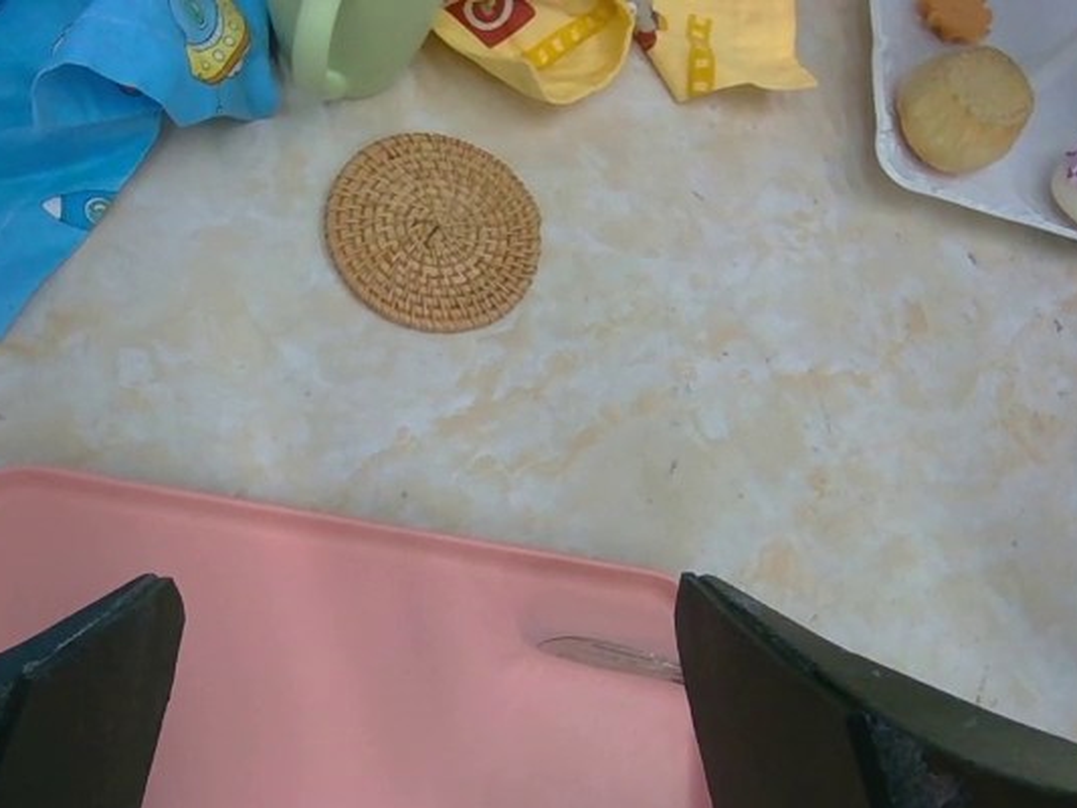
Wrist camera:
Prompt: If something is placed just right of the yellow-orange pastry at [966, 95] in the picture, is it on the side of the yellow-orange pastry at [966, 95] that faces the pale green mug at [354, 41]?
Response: No

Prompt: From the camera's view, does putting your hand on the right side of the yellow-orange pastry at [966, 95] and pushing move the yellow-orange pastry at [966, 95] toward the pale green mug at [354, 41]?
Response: Yes

